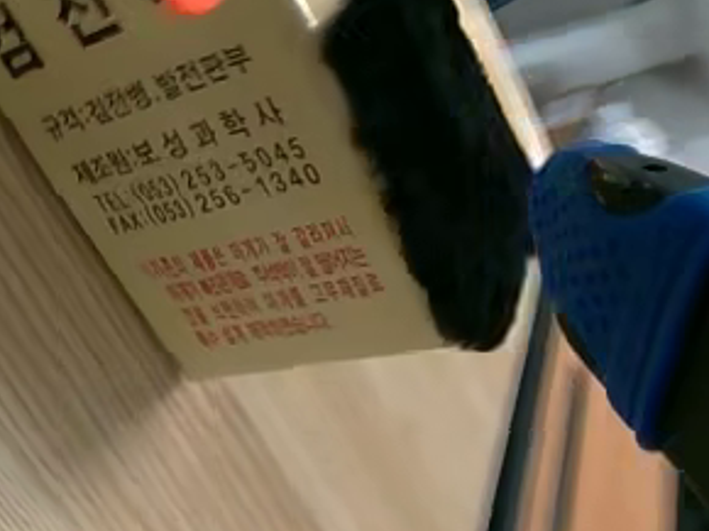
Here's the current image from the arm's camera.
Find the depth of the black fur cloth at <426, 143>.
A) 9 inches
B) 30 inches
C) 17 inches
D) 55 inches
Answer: A
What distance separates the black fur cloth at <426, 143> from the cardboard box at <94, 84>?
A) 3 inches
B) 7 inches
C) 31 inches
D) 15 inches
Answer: A
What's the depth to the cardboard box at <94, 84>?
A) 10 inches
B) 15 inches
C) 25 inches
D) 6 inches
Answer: A
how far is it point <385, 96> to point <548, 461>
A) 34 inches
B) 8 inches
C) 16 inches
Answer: C
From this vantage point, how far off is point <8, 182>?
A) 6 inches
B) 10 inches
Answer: B
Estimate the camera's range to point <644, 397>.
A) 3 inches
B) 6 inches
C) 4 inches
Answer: C
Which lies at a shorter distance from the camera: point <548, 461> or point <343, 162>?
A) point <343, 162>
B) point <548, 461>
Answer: A
